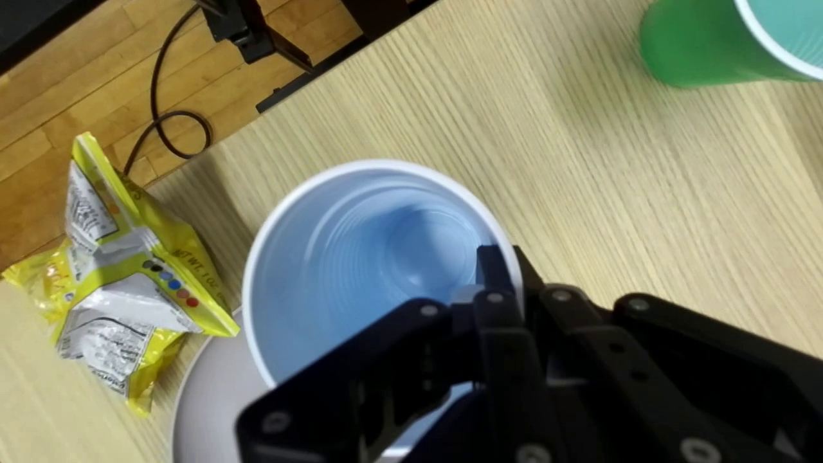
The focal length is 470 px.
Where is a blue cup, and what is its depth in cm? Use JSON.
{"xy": [370, 238], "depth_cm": 23.6}
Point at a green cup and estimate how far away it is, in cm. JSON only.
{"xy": [715, 42], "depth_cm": 18.6}
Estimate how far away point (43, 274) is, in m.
0.275
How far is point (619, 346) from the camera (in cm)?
9.8
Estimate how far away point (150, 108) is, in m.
1.058
